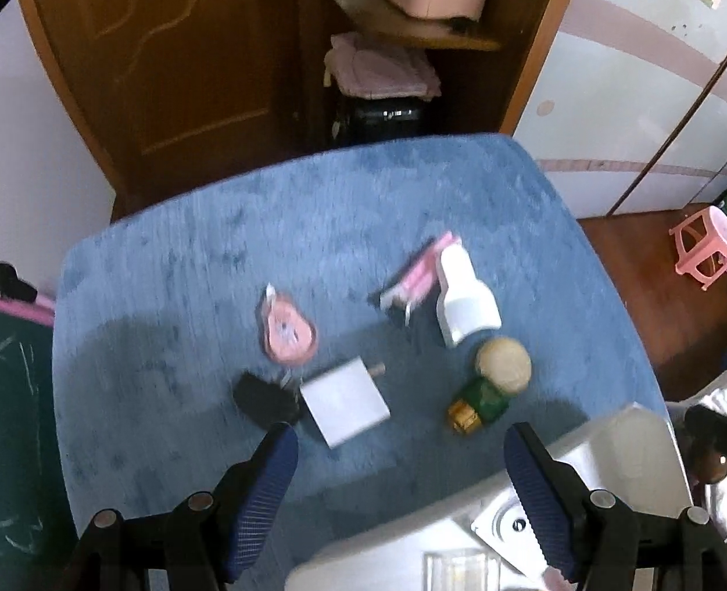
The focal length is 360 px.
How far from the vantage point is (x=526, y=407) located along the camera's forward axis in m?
0.287

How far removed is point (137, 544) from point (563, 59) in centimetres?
89.1

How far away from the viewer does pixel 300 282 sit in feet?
1.115

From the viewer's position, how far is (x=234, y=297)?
33.2 centimetres

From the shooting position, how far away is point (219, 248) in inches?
14.05

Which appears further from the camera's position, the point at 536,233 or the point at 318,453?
the point at 536,233

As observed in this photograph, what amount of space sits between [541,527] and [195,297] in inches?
13.54

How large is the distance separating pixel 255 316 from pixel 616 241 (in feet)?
4.843

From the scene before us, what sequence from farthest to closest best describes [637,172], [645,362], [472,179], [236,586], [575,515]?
[637,172]
[472,179]
[645,362]
[236,586]
[575,515]

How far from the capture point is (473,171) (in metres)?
0.411

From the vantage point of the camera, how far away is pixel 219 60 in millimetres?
920

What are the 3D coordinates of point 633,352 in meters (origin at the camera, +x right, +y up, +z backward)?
(0.297, -0.055, -0.309)

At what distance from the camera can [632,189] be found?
43.28 inches

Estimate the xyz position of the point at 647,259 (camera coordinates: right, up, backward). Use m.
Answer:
(1.214, 0.197, -1.189)

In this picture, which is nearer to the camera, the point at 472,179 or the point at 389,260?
the point at 389,260

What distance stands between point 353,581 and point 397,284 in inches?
10.66

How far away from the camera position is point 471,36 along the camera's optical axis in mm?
566

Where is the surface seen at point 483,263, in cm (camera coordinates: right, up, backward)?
(12.2, 3.5, -35.3)

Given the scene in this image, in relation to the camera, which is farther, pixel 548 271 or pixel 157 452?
pixel 548 271

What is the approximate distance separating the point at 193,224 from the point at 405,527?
36.5cm

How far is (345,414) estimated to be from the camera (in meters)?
0.260

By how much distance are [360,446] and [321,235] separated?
20.8 cm

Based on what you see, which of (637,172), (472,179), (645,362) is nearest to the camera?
(645,362)
